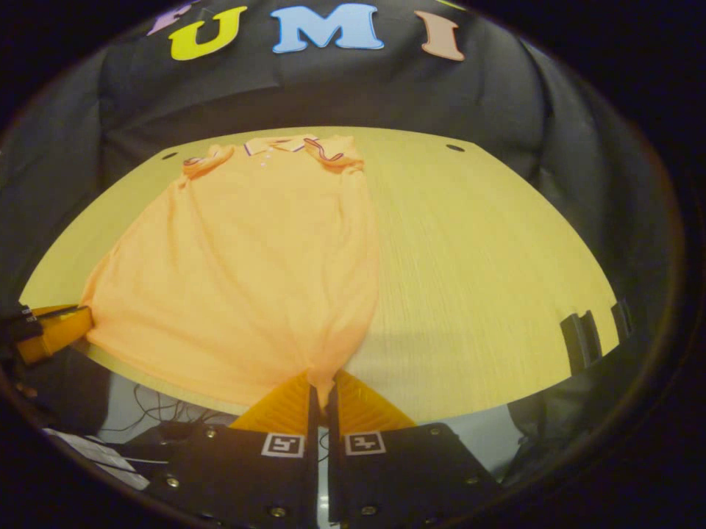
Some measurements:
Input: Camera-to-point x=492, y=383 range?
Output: approx. 5.6 inches
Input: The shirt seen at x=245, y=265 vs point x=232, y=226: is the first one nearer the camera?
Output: yes
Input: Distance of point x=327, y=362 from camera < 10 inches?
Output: yes
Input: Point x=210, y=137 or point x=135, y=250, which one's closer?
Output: point x=135, y=250
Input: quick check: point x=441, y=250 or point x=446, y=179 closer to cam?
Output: point x=441, y=250
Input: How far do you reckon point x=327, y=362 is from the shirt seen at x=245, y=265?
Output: approx. 5.0 inches
